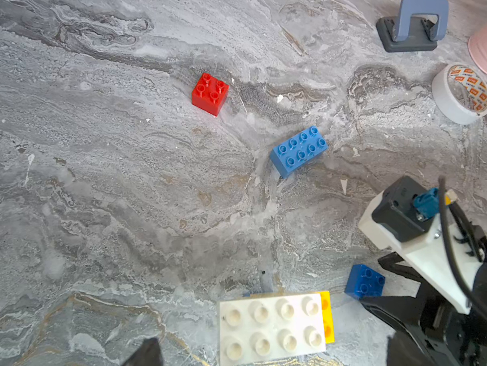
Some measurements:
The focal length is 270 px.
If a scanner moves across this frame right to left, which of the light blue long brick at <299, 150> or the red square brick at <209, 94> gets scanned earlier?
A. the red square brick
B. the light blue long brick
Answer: B. the light blue long brick
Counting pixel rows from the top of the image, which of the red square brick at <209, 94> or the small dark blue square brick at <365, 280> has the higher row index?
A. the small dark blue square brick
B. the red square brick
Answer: A. the small dark blue square brick
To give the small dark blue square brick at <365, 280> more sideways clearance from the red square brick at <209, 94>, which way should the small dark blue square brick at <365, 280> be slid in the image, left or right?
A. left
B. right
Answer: B. right
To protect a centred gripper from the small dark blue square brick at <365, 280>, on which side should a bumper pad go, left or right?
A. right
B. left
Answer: A. right
